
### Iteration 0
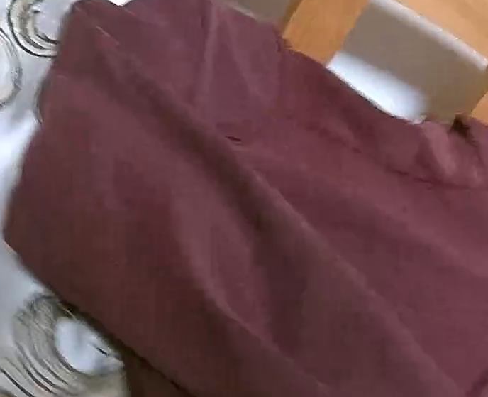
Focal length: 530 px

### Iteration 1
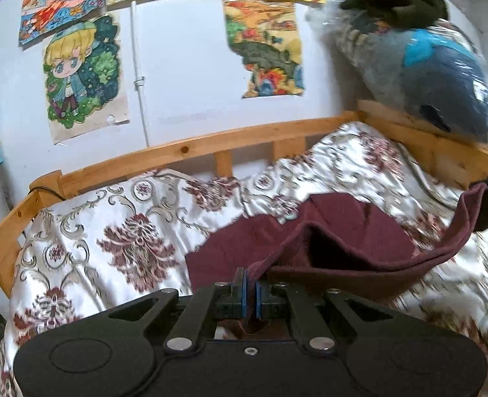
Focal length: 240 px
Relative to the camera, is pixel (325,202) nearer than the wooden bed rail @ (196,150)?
Yes
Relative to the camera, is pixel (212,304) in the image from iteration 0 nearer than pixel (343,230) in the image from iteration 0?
Yes
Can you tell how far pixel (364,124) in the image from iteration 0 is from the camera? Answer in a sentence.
I'd say 34.9 cm.
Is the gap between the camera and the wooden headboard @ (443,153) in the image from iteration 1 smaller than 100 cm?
Yes
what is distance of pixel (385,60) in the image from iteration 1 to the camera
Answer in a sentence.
The depth is 54.0 cm.
